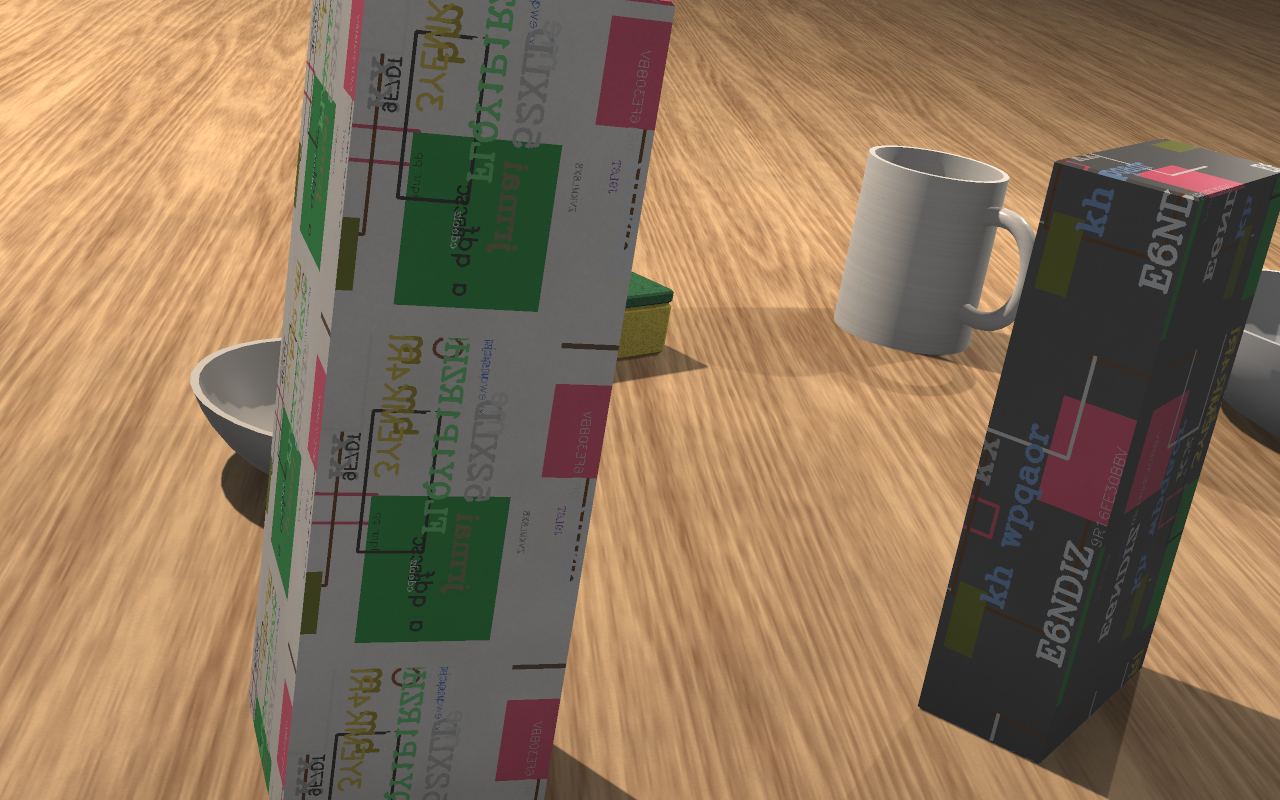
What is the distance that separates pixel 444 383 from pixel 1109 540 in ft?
0.699

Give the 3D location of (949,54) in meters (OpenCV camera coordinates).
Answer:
(0.395, -0.440, 2.113)

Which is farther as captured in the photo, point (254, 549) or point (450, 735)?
point (254, 549)

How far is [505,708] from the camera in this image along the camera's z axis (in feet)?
1.341

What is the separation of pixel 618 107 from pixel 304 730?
0.164 m

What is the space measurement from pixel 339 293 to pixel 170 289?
450mm

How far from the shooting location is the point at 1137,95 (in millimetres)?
2031

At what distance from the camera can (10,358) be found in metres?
0.666

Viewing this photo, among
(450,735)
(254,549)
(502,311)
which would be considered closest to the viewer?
(502,311)

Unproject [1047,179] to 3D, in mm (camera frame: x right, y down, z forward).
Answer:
(345, -187, 1405)

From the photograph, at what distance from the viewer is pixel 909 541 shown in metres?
0.639

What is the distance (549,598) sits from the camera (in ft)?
1.315

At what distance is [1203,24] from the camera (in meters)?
3.222

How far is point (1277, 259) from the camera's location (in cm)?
124.8

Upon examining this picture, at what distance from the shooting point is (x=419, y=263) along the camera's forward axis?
358 mm

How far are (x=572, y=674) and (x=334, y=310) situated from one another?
0.609 ft

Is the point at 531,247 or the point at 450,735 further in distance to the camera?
the point at 450,735
